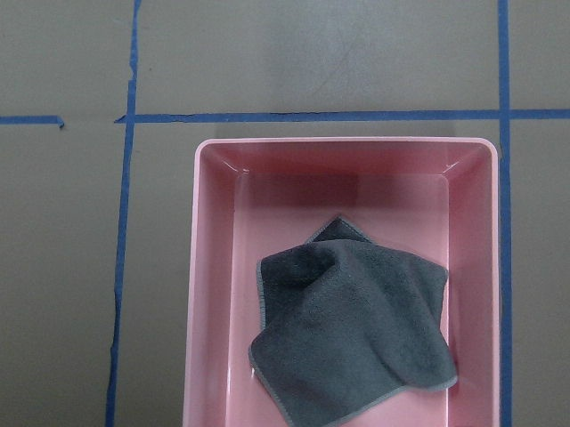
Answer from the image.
Operator: the depth at the spot at pixel (273, 325)?
Robot: approximately 41.0cm
Operator: farther from camera: the spot at pixel (101, 299) or the spot at pixel (421, 387)?
Robot: the spot at pixel (101, 299)
Operator: Estimate how far from the lens the spot at pixel (373, 58) is.
Robot: approximately 44.4cm
Operator: Give the depth of the spot at pixel (130, 330) relative to the camera.
Robot: approximately 44.8cm
Operator: How far is the spot at pixel (101, 299) to the spot at pixel (216, 268)?
Robot: approximately 15.7cm
